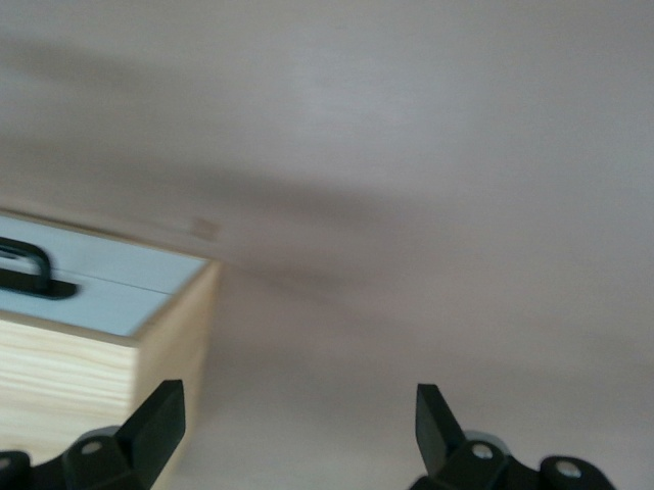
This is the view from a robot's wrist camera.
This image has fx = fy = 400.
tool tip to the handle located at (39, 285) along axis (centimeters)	14
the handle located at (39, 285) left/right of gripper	left
